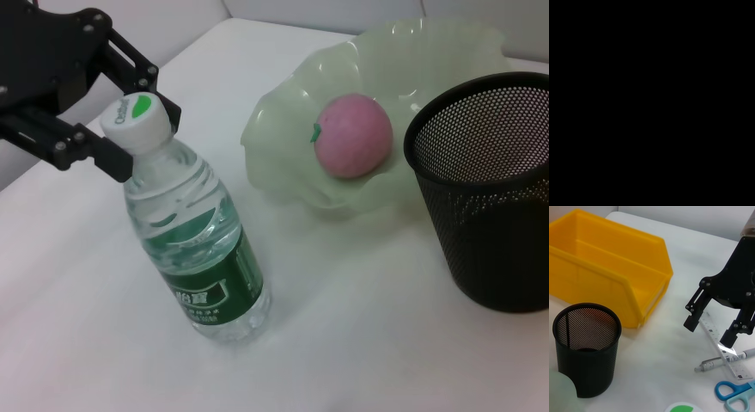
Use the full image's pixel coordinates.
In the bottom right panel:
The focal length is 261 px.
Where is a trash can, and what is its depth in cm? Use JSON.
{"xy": [587, 371], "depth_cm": 31.5}
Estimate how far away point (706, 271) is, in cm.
61.3
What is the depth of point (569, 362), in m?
0.307
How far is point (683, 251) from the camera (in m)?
0.668
